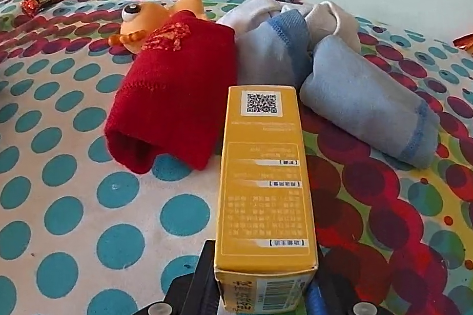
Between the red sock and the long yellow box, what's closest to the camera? long yellow box
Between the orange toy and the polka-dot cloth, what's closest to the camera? polka-dot cloth
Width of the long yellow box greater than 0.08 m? No
